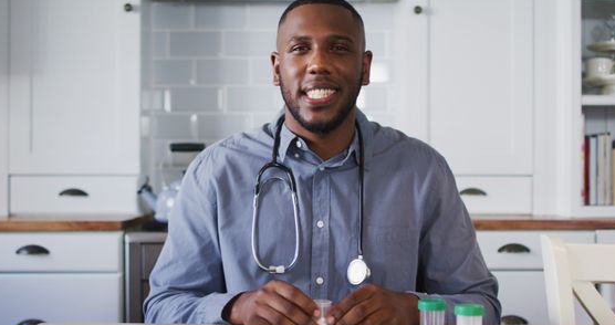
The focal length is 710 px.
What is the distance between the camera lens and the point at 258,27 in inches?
120

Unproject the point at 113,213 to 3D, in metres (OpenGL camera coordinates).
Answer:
(-0.75, -0.20, -2.76)

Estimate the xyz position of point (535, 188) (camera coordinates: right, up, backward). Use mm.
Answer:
(902, -103, -2795)

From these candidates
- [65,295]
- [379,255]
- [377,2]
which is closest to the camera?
[379,255]

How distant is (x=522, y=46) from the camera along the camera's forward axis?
9.16 ft

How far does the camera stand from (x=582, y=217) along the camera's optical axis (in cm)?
267

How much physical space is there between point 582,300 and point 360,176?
19.1 inches

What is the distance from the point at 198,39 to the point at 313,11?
5.49ft

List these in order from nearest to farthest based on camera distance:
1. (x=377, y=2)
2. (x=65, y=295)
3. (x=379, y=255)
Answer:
(x=379, y=255)
(x=65, y=295)
(x=377, y=2)

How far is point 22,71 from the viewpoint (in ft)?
8.99

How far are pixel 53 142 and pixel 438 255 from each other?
1816 millimetres

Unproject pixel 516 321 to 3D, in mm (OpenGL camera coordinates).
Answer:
(752, -572, -2548)

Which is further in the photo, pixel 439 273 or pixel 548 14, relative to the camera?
pixel 548 14

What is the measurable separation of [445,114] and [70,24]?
1.50 metres

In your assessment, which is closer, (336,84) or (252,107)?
(336,84)

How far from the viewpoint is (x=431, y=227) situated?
4.94ft

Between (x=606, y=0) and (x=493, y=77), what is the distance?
532 millimetres

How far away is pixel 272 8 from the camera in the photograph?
3.04m

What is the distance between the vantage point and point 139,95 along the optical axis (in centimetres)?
277

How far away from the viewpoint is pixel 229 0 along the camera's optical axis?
3.00 m

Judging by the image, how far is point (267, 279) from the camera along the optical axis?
4.66 ft

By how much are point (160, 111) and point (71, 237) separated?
2.56 feet
